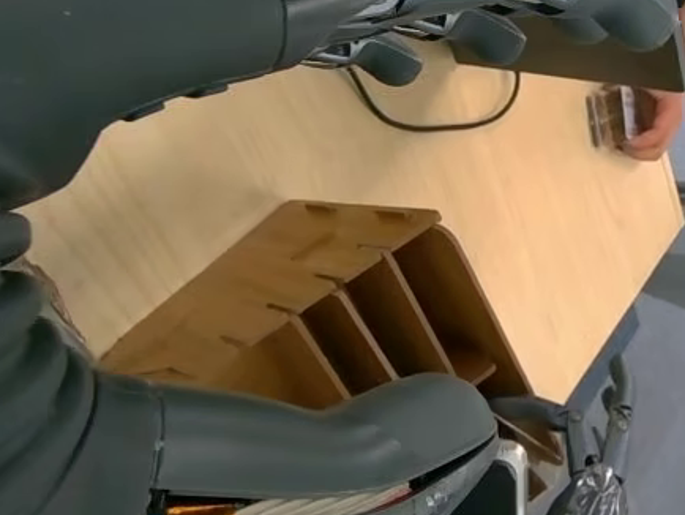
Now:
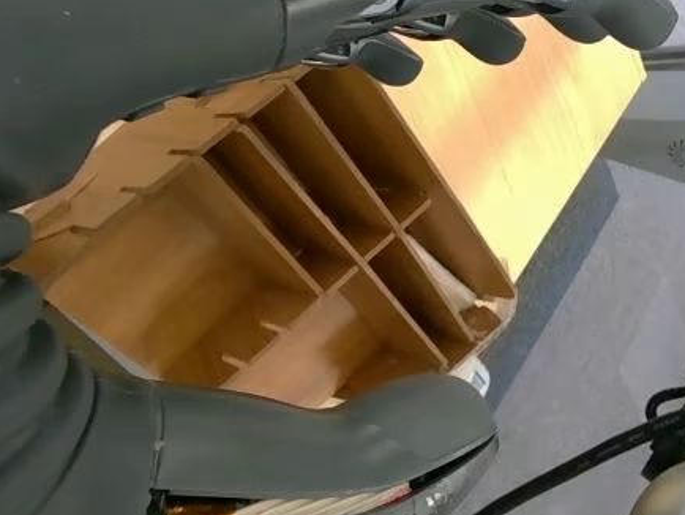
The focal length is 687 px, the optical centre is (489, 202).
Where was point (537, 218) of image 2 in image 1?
[576, 362]
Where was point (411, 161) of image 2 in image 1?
[483, 326]
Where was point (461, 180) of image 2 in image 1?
[509, 324]
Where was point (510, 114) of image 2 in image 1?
[558, 260]
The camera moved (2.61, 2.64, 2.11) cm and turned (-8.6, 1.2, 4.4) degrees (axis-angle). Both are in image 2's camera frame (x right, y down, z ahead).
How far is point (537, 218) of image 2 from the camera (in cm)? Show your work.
Same point in image 1: (576, 362)
Lens distortion: small
With the camera's turn undone = (576, 362) rotated by (8.6, -1.2, -4.4) degrees = (567, 250)
Shift in y = 250 - 218 = 32 px
Pixels from centre = 250 - 202 = 48 px
Depth = (focal length * move down - pixels from centre * move ahead) / shift = (687 * 2.64 - 48 * 2.11) / 32 = (1813.68 - 101.28) / 32 = 1712.4 / 32 = 53.5 cm
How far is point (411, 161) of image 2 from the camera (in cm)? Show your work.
Same point in image 1: (483, 326)
Lens distortion: small
With the camera's turn undone = (483, 326) rotated by (8.6, -1.2, -4.4) degrees = (474, 222)
Shift in x = 474 - 411 = 63 px
Pixels from centre = 474 - 489 = -15 px
Depth = (focal length * move right - pixels from centre * move ahead) / shift = (687 * 2.61 - (-15) * 2.11) / 63 = (1793.07 - (-31.65)) / 63 = 1824.72 / 63 = 29.0 cm
